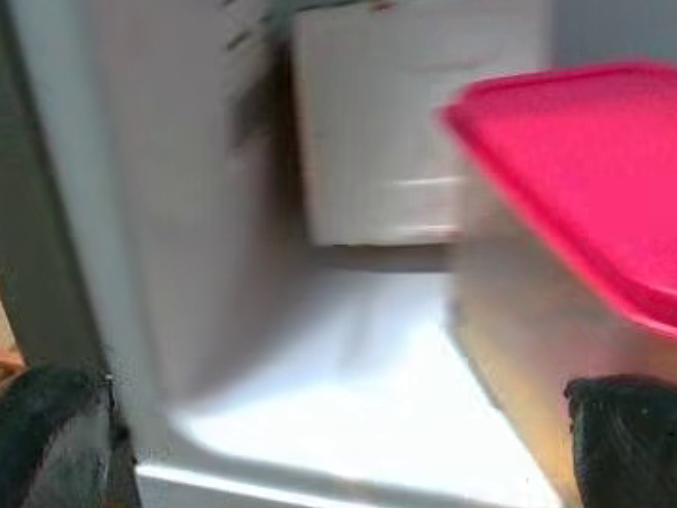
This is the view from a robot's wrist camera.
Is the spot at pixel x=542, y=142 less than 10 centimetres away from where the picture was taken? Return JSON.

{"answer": false}

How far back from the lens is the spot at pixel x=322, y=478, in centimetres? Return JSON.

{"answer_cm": 18.0}

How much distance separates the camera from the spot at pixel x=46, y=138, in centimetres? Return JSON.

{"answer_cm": 14.7}

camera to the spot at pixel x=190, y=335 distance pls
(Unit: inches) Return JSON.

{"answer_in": 7.8}

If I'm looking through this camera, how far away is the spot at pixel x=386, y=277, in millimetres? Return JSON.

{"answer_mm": 235}

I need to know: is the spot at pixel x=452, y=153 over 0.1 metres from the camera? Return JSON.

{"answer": true}

